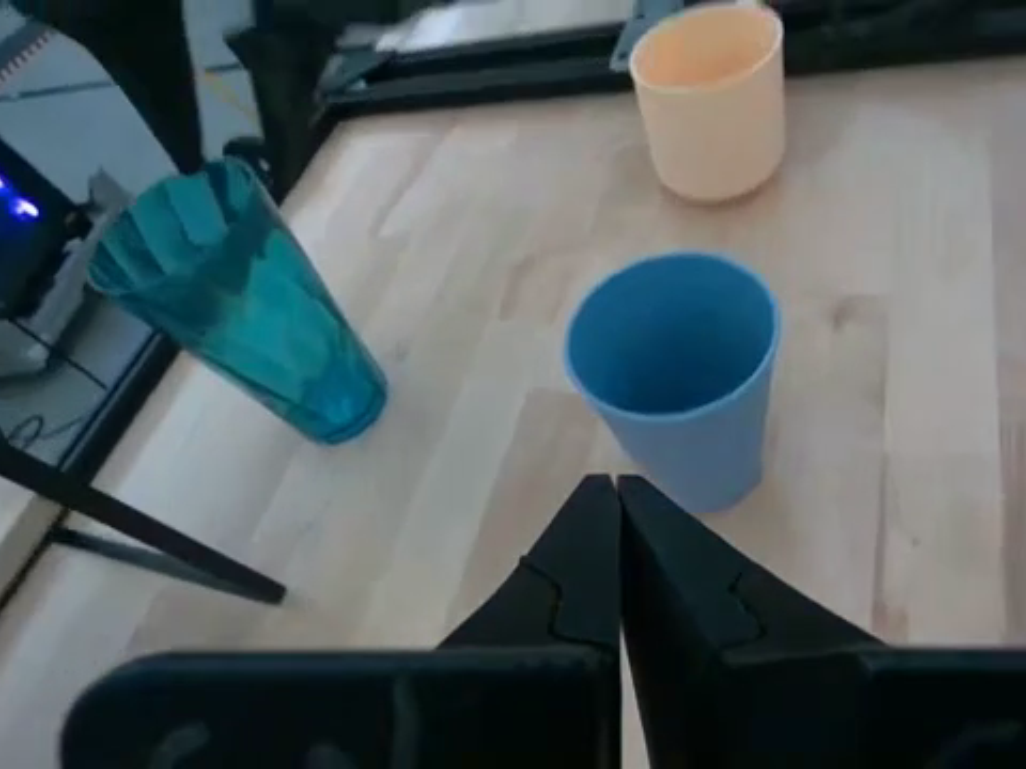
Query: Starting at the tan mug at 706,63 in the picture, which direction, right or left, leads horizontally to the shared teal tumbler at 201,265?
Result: Left
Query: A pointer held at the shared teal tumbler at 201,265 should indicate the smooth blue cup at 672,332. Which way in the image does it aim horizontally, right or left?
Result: Right
